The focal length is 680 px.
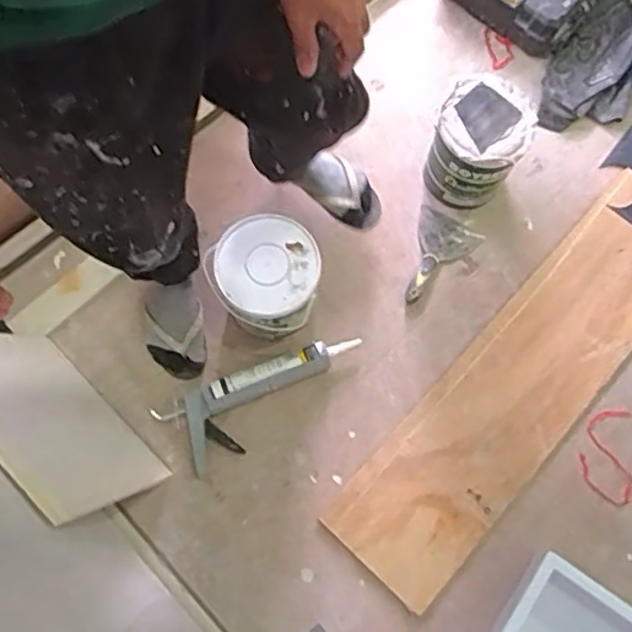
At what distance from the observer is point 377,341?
128.5cm

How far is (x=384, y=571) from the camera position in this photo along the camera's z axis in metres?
1.18

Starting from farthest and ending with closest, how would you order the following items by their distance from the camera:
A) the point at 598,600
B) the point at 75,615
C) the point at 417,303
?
the point at 417,303
the point at 598,600
the point at 75,615

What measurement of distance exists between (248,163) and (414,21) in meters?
0.50

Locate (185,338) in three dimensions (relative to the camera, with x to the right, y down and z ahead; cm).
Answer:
(-23.4, 3.9, 126.0)

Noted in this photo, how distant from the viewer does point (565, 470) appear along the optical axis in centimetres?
122.7

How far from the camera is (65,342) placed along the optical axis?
1.29m

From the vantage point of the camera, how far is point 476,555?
3.885 feet

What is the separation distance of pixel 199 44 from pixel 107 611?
672mm

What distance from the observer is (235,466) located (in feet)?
4.08

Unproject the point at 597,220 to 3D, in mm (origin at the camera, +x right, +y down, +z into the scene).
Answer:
(571, -195, 1351)

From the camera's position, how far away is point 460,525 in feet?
3.93

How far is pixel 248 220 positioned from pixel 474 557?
0.70 m

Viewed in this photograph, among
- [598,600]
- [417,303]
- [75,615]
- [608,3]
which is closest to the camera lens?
[75,615]

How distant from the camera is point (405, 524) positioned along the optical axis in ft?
3.94

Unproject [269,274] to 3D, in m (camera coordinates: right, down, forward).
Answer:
(-0.075, -0.068, 1.116)

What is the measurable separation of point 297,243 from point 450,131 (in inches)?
13.19

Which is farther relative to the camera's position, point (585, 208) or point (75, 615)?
point (585, 208)

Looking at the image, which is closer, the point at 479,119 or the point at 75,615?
the point at 75,615

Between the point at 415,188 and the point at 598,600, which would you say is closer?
the point at 598,600

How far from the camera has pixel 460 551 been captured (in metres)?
1.19

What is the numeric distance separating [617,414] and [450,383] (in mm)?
318

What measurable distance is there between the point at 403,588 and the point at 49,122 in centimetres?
92.5
